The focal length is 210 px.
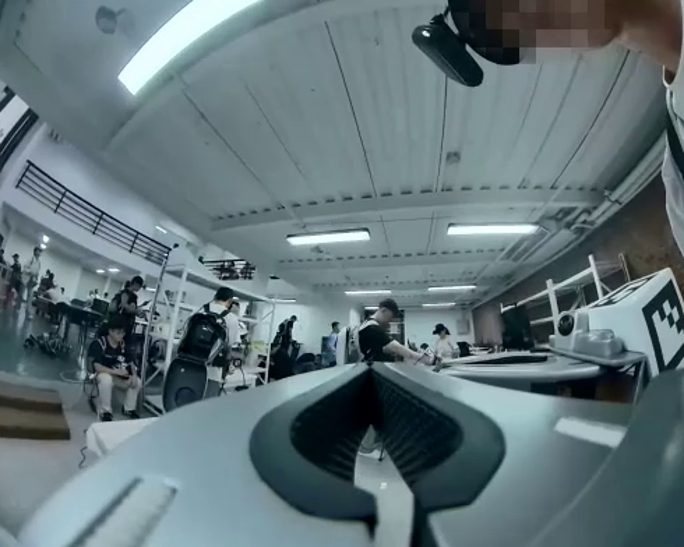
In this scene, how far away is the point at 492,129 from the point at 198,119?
2635 mm

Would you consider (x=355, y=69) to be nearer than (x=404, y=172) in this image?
Yes

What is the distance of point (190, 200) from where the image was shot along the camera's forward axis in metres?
2.607

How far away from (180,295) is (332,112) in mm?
2467

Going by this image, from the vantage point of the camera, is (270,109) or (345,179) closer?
(270,109)

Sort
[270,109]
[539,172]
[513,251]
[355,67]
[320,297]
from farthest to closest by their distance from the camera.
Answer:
1. [320,297]
2. [513,251]
3. [539,172]
4. [270,109]
5. [355,67]

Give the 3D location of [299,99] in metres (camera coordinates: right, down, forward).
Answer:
(-0.369, -1.344, 1.331)

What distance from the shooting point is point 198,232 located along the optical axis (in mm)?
2957

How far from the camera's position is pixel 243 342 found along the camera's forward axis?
10.332 ft

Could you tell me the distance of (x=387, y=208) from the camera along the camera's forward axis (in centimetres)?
234.6

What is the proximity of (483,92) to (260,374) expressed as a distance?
4911 mm

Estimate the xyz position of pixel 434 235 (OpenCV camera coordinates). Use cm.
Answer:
(153.2, -63.3, 320.8)

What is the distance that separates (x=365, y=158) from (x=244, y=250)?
9.673 ft

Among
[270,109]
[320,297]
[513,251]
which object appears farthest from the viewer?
[320,297]

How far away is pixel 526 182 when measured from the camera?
1.792 metres

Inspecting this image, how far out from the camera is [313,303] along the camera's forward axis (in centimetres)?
524.9

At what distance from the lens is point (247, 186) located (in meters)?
2.355

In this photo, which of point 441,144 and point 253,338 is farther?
point 253,338

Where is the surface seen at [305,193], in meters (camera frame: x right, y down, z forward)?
(-0.466, -0.976, 2.453)

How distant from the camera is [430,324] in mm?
4779

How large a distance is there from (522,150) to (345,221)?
2392mm

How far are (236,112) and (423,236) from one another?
120.19 inches

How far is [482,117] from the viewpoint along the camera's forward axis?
1258 millimetres
